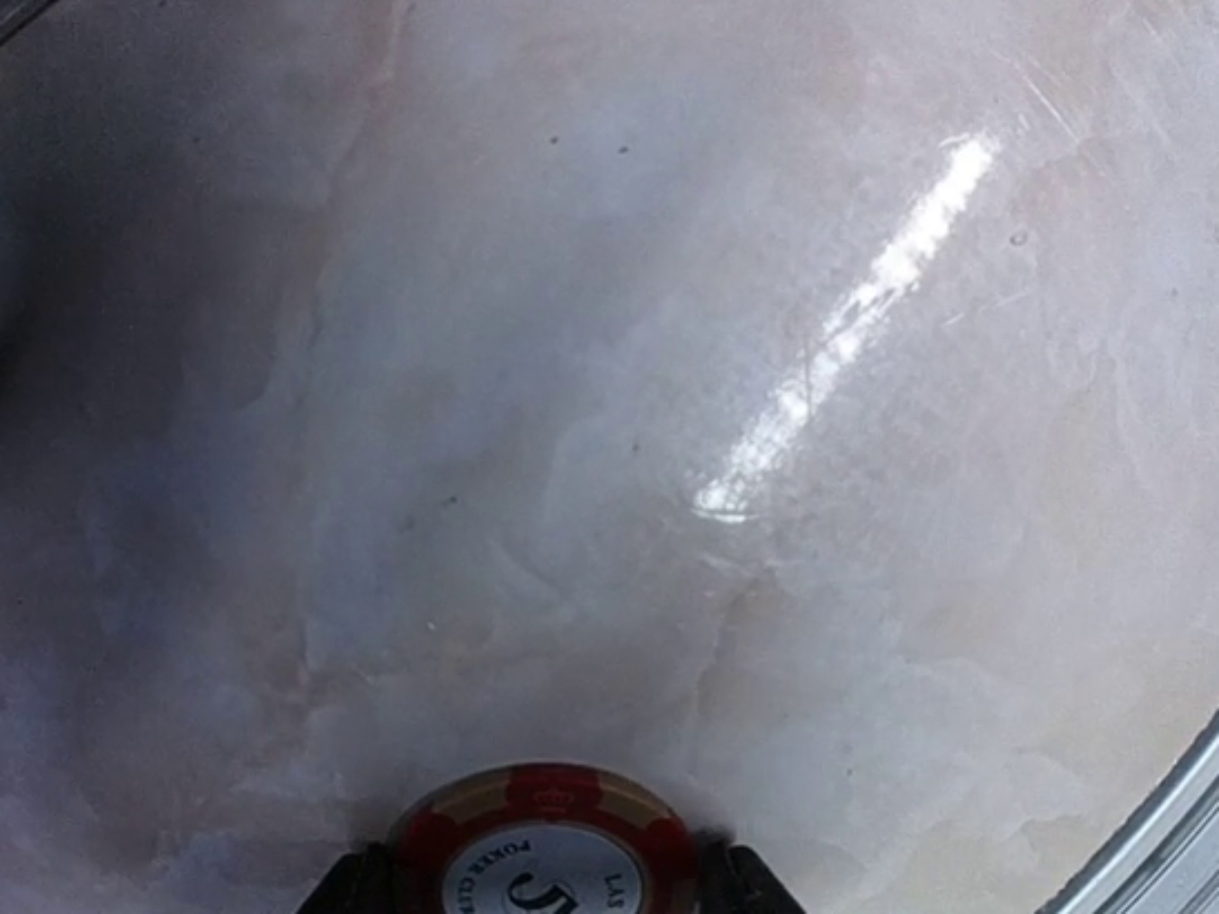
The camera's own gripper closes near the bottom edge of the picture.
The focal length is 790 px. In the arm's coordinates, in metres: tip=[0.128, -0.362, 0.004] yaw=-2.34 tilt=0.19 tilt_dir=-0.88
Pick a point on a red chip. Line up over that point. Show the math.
Red chip: at (547, 874)
Going straight down, the gripper lands at: (546, 886)
Gap right in the picture ~ 0.000 m
Gap up in the picture ~ 0.003 m
Picture right, in the arm's axes = (cos(yaw), sin(yaw)) = (cos(-2.34), sin(-2.34)) = (-0.696, -0.718)
Picture up, in the arm's axes = (-sin(yaw), cos(yaw)) = (0.718, -0.696)
Move = gap right * picture right + gap up * picture up = 0.000 * (-0.696, -0.718) + 0.003 * (0.718, -0.696) = (0.002, -0.002) m
New position = tip + move = (0.128, -0.362) + (0.002, -0.002) = (0.130, -0.364) m
Distance to move = sqrt(0.002**2 + (-0.002)**2) = 0.003 m
Lined up already (within 0.02 m)? 0.003 < 0.02, so yes
